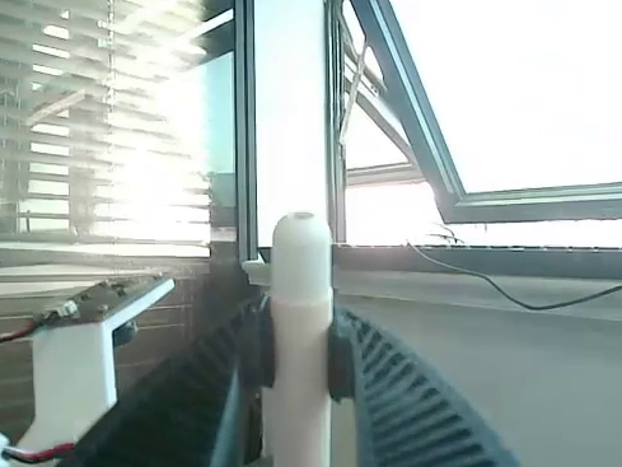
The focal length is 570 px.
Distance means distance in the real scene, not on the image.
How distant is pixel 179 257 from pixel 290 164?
0.197m

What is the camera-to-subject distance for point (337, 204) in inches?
32.88

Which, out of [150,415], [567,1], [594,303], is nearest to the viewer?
[150,415]

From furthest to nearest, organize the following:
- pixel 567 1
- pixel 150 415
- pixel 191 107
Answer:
pixel 191 107
pixel 567 1
pixel 150 415

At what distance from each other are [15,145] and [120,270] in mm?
184

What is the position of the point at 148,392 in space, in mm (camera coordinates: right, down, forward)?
(-27, 26, 97)

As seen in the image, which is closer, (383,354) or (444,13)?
(383,354)

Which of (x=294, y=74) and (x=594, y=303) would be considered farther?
(x=294, y=74)

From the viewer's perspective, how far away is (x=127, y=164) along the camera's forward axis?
0.725 m

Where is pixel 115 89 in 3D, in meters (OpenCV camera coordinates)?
(-0.242, -0.178, 0.715)

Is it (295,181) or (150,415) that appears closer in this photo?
(150,415)

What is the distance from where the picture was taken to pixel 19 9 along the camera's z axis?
651mm

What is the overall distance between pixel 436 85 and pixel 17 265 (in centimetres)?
57.2

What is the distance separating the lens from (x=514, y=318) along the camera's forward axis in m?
0.525

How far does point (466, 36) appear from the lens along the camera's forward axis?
735 millimetres

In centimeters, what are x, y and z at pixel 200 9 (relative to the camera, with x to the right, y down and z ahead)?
(-14.8, -30.0, 76.2)

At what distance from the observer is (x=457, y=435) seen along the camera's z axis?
0.282 ft

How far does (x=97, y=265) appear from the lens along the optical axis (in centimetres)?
70.4

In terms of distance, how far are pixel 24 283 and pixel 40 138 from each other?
0.539 feet

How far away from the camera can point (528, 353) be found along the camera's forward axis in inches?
20.29

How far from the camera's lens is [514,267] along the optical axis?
0.486m

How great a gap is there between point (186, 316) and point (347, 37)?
1.486 feet

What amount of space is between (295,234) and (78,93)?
64.9 cm
